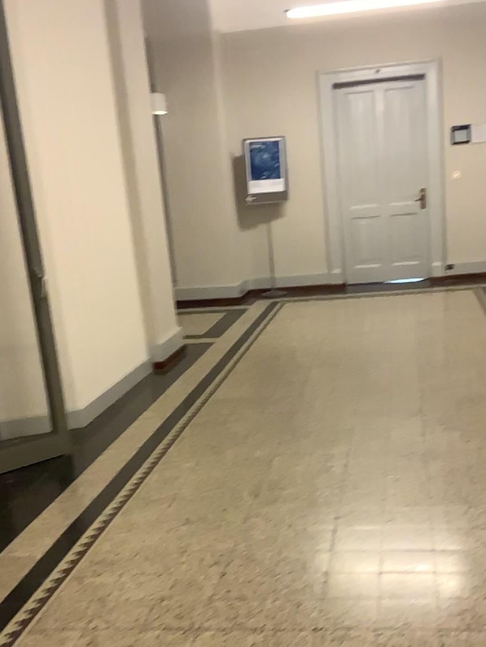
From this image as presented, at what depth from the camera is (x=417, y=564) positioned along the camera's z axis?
3.24m

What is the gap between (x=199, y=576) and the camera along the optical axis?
3305mm

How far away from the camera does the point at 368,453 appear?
4.52 metres

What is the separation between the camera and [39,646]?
2.91 m

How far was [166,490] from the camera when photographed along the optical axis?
4244mm

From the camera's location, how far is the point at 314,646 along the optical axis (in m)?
2.73

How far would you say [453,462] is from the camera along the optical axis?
4.30m

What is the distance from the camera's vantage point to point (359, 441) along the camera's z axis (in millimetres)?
4719

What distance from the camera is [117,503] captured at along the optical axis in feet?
13.6
